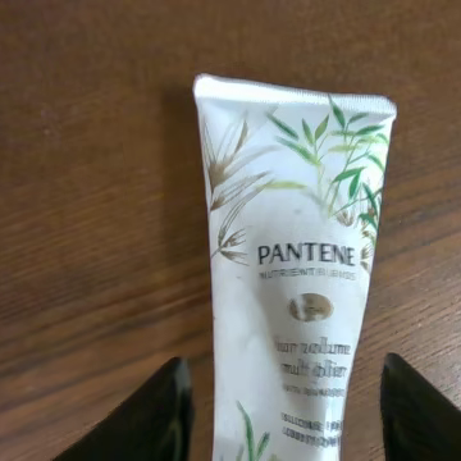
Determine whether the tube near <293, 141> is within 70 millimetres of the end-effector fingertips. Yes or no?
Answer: No
